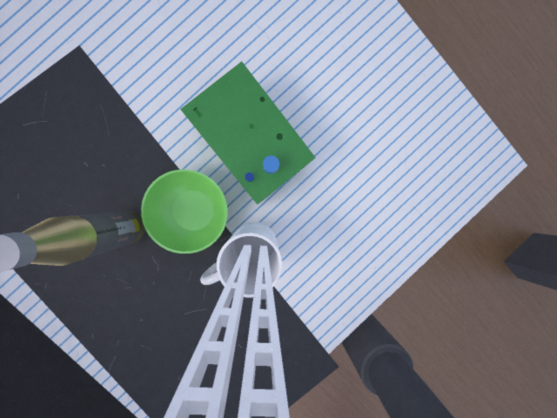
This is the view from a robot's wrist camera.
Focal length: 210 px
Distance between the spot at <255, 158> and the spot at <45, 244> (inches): 9
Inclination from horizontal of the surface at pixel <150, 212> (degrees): 64
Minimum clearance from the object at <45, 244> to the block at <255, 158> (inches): 6
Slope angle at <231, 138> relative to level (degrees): 0
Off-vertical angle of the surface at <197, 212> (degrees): 90
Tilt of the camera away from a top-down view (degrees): 4
